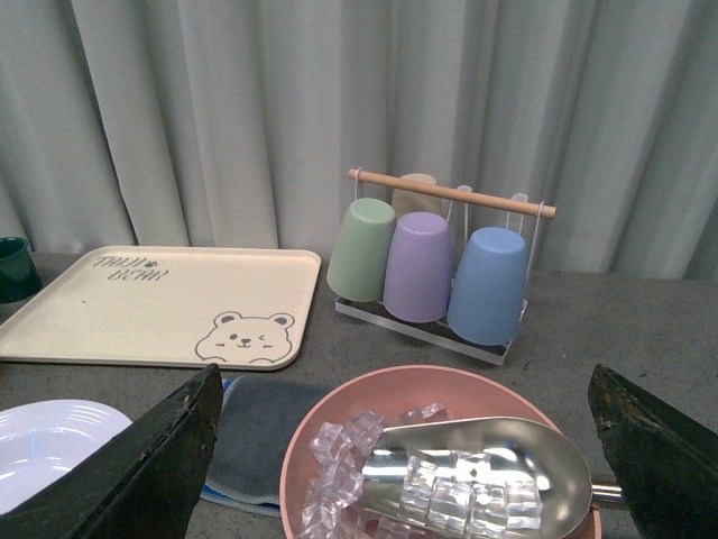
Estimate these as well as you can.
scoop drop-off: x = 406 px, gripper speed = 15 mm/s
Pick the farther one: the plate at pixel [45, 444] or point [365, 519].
The plate at pixel [45, 444]
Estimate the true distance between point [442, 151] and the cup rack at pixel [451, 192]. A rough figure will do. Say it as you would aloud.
One hundred thirty-five millimetres
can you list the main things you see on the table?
cups on a rack, cream tray with a bear, white plate, dark cloth, pink bowl, clear cubes, metal scoop, green cup
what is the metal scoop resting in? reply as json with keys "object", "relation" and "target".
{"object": "metal scoop", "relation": "in", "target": "pink bowl"}
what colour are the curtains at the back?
light grey
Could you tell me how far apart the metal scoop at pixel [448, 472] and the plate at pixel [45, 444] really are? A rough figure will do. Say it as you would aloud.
Three hundred sixty-two millimetres
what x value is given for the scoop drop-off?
406 px
